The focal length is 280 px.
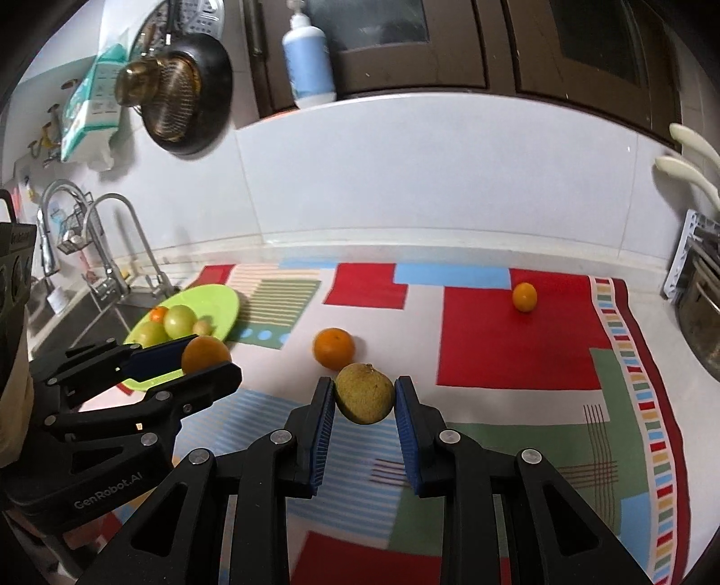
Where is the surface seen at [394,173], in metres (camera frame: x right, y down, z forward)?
(0.040, -0.176, 0.327)

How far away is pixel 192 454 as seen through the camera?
63 mm

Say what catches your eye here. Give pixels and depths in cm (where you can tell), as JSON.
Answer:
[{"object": "faucet", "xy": [96, 234]}, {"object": "yellow-green round fruit", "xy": [365, 393], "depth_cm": 10.8}]

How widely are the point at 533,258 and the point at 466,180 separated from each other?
0.138m

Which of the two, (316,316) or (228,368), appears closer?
(228,368)

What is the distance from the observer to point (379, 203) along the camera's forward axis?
14.17 inches

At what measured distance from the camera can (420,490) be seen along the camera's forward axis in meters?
0.065

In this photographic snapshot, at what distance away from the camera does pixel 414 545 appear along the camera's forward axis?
0.432 feet

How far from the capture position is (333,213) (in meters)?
0.387

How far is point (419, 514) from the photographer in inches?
5.89

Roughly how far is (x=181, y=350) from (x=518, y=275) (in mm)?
371

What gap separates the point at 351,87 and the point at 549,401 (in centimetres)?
46.4

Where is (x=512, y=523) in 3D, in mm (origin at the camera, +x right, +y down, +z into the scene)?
(41, 59, 51)

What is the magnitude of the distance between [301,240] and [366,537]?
40.2cm

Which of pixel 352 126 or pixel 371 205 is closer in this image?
pixel 352 126

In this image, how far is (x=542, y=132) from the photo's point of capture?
23.3cm

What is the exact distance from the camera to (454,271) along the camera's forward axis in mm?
357

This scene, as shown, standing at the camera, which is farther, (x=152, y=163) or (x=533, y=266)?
(x=152, y=163)
